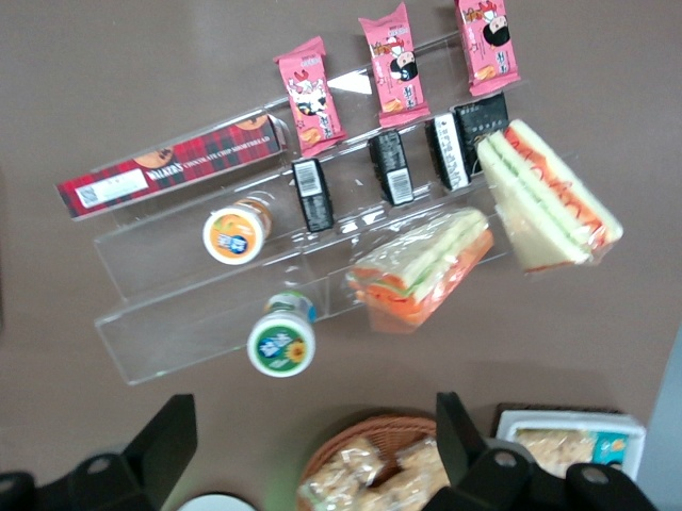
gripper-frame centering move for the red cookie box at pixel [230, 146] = Left 0.11 m / up 0.13 m.
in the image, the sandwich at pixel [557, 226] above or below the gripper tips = Above.
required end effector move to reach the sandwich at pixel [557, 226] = Right 0.18 m / up 0.05 m / forward 0.18 m.
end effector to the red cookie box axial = 0.29 m.
